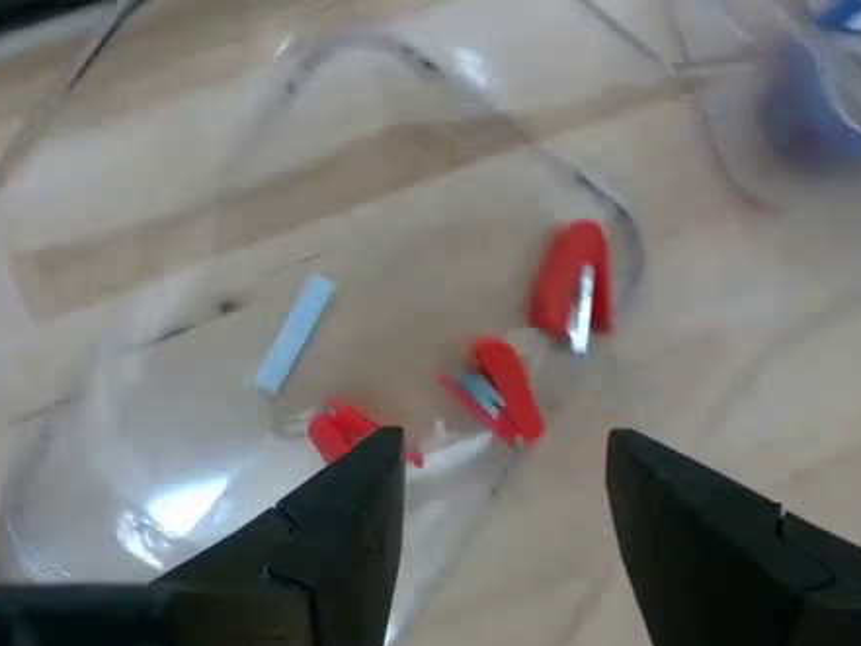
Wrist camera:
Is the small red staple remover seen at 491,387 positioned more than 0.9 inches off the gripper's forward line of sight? yes
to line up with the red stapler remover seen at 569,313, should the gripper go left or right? right
